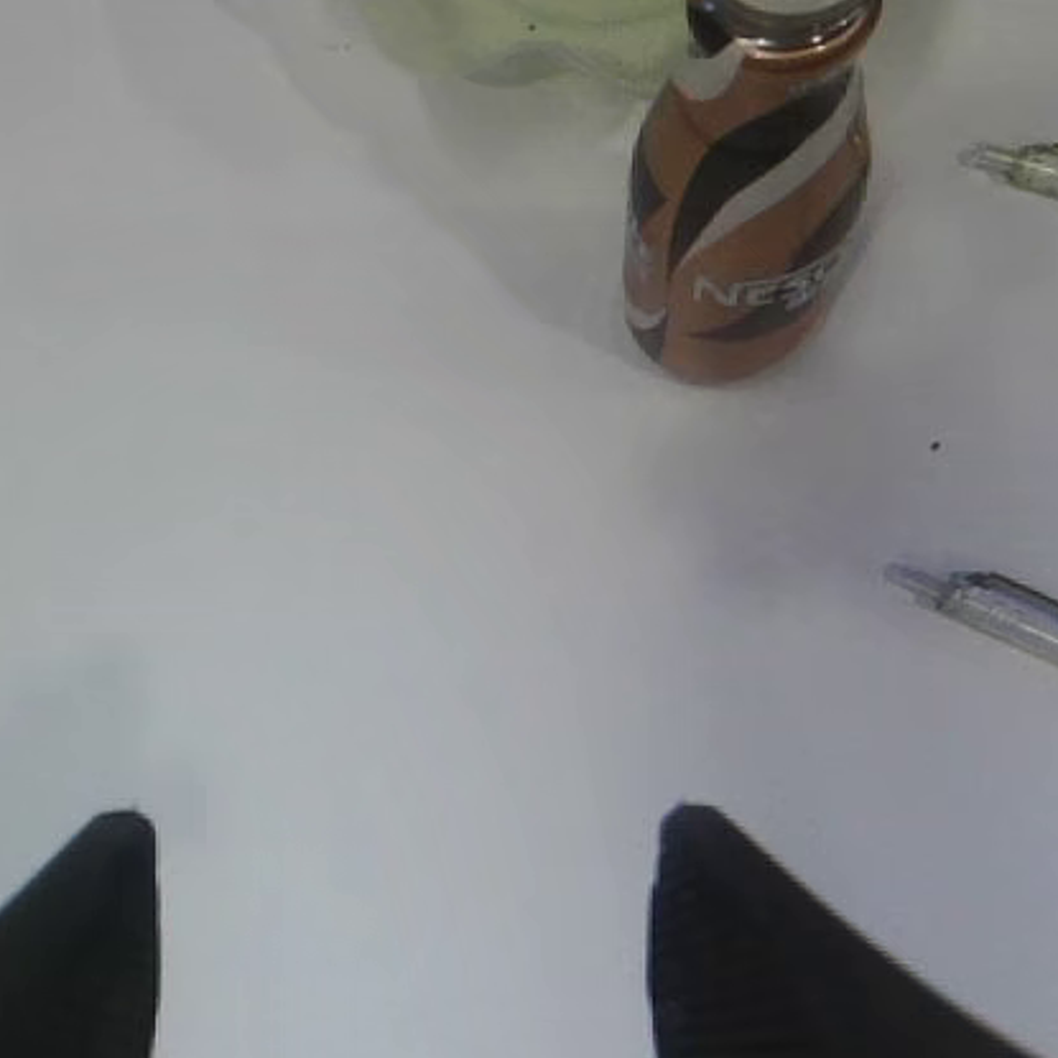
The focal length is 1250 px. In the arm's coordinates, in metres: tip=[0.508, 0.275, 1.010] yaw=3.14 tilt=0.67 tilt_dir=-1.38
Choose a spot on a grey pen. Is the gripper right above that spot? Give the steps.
Grey pen: at (985, 602)
Where the gripper would land: (516, 924)
Offset right in the image ≈ 0.126 m
Offset up in the image ≈ 0.084 m
Image right, in the arm's axes = (cos(yaw), sin(yaw)) = (cos(3.14), sin(3.14)) = (-1.000, 0.002)
Image up, in the arm's axes = (-sin(yaw), cos(yaw)) = (-0.002, -1.000)
Move = offset right * image right + offset up * image up = 0.126 * (-1.000, 0.002) + 0.084 * (-0.002, -1.000) = (-0.126, -0.084) m
Goal = tip + move = (0.508, 0.275) + (-0.126, -0.084) = (0.382, 0.191) m
Distance to move = sqrt((-0.126)^2 + (-0.084)^2) = 0.151 m
Lined up (within 0.02 m)? 0.151 >= 0.02, so no
